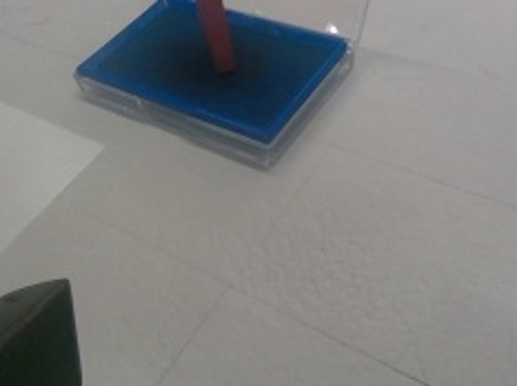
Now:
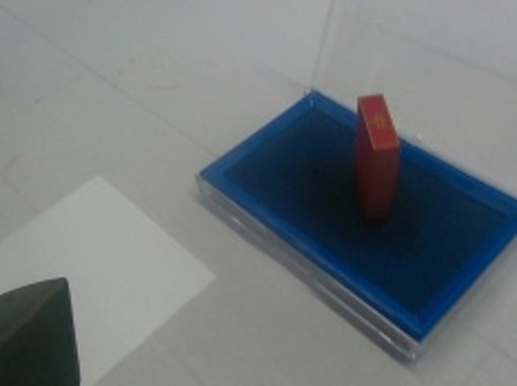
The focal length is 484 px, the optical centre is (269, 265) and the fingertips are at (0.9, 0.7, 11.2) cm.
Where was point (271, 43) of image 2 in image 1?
out of view
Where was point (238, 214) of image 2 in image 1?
[117, 98]
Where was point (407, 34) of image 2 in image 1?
out of view
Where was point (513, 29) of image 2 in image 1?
out of view
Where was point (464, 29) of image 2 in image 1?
out of view
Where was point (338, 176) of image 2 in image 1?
[193, 49]
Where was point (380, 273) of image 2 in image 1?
[233, 106]
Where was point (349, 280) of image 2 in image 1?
[210, 115]
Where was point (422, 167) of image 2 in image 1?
[256, 30]
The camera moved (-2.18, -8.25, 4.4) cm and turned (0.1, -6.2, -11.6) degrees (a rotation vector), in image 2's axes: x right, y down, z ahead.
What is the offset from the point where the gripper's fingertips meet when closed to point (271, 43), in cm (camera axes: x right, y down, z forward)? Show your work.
Same point in image 1: out of view, so can't triangulate
Estimated depth ≈ 32.7 cm
Right of the camera = (x - centre x) * depth / focal length = (271 - 269) * 32.7 / 484 = 0.1 cm
Down from the camera = (y - centre y) * depth / focal length = (43 - 265) * 32.7 / 484 = -15.0 cm
From the fingertips = (right, down, depth) - fingertips = (0.1, -15.0, 32.7) - (0.9, 0.7, 11.2) = (-0.8, -15.7, 21.5) cm
Is that point where the fingertips would close? no
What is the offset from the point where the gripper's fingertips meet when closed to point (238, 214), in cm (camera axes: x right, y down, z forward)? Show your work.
Same point in image 1: (117, 98)
Lens distortion: small
Without the rotation = (117, 98) rotated by (-0.1, 6.2, 11.6) degrees = (208, 82)
Parallax in y = 82 - 214 = -132 px
Pixels from centre = 82 - 265 = -183 px
Depth = (focal length * move down - pixels from centre * move ahead) / parallax = (484 * (-8.25) - (-183) * 4.4) / (-132) = (-3993 - (-805.2)) / (-132) = -3187.8 / (-132) = 24.2 cm
Right of the camera = (x - centre x) * depth / focal length = (238 - 269) * 24.2 / 484 = -1.5 cm
Down from the camera = (y - centre y) * depth / focal length = (214 - 265) * 24.2 / 484 = -2.6 cm
From the fingertips = (right, down, depth) - fingertips = (-1.5, -2.6, 24.2) - (0.9, 0.7, 11.2) = (-2.4, -3.3, 13.0) cm
Is that point where the fingertips would close? no
